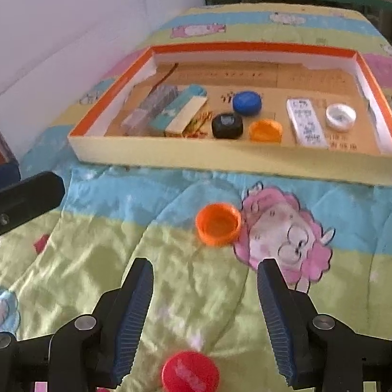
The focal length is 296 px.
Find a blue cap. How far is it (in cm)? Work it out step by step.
Position in the image: (246, 102)
Edges: (231, 103), (262, 103)
Apparent span = 262 - 231 = 31 px
True span: about 3.1 cm
Depth = focal length * true span / apparent span = 296 * 3.1 / 31 = 29.6 cm
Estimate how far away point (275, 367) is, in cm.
13.6
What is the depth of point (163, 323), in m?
0.162
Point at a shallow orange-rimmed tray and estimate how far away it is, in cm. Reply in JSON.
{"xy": [236, 161], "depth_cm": 23.1}
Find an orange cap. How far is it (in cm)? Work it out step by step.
Position in the image: (217, 224)
Edges: (194, 224), (241, 224)
Apparent span = 241 - 194 = 47 px
True span: about 3.2 cm
Depth = focal length * true span / apparent span = 296 * 3.2 / 47 = 20.2 cm
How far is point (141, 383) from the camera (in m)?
0.137
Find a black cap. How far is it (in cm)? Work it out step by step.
Position in the image: (228, 125)
Edges: (211, 126), (243, 126)
Apparent span = 243 - 211 = 32 px
True span: about 2.9 cm
Depth = focal length * true span / apparent span = 296 * 2.9 / 32 = 26.8 cm
